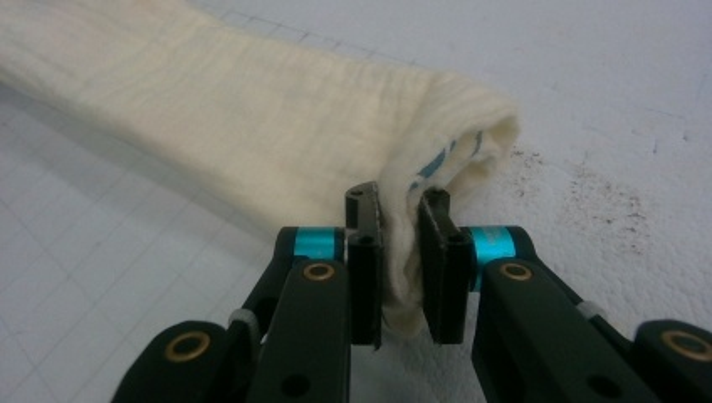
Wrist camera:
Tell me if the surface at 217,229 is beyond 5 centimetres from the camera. yes
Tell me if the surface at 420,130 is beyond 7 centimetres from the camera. yes
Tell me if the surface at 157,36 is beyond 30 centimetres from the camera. no
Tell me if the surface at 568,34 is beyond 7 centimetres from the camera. yes
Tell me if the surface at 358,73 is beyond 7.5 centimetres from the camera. yes
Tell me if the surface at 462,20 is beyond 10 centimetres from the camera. yes
